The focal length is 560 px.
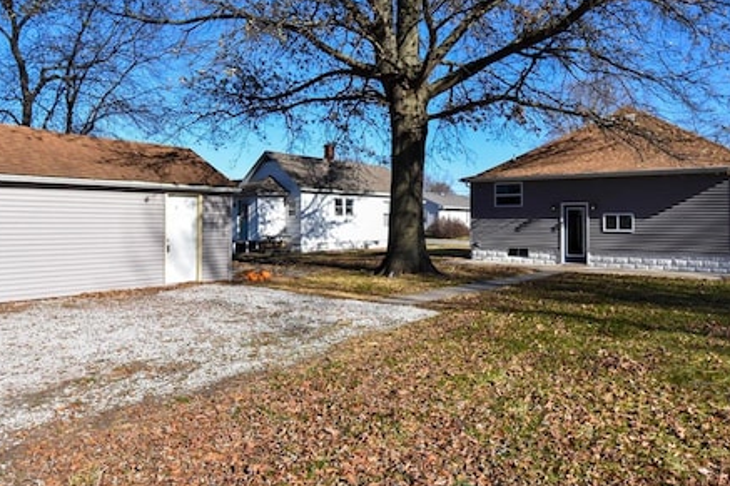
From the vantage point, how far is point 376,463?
4.07m

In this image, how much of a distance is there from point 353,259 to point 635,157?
413 inches

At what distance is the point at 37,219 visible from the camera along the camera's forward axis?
39.0 feet

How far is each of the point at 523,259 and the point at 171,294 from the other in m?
12.3

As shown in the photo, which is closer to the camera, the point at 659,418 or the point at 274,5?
the point at 659,418

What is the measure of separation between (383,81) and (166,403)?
36.0 feet

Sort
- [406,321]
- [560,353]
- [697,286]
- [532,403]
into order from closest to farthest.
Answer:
[532,403], [560,353], [406,321], [697,286]

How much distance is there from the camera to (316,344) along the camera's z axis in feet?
25.8

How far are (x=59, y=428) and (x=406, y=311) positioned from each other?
252 inches

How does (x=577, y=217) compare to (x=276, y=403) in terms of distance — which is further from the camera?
(x=577, y=217)

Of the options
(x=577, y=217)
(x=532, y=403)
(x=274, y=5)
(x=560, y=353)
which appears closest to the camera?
(x=532, y=403)

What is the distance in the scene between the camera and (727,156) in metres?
16.7

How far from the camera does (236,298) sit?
12225 mm

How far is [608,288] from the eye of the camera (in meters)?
13.6

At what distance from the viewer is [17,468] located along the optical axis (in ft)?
13.9

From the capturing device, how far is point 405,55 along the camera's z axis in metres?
14.6

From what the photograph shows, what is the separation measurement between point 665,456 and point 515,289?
9.40 meters

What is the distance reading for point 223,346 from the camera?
7891 millimetres

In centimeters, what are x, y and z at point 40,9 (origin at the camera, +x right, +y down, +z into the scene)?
(-665, -481, 1149)

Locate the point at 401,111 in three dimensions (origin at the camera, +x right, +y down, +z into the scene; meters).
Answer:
(0.97, -3.44, 14.48)

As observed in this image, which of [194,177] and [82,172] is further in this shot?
[194,177]

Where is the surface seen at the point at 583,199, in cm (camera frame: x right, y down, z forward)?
(731, -146, 1859)

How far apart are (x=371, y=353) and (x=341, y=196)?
22.4 metres
